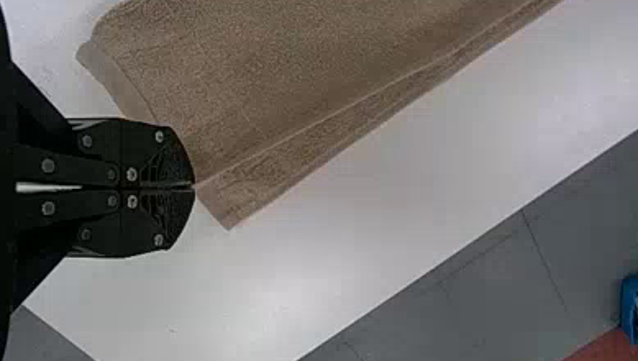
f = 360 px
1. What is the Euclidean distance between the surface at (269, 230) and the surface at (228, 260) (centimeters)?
approx 4.5 cm
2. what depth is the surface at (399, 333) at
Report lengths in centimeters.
139.5 cm or so.
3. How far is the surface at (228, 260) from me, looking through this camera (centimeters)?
30.9 cm or so.
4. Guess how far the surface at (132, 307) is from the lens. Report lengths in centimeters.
It's roughly 30.7 cm from the lens.
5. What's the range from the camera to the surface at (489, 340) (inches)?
The depth is 59.2 in.
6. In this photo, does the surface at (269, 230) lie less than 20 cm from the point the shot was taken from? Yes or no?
No.
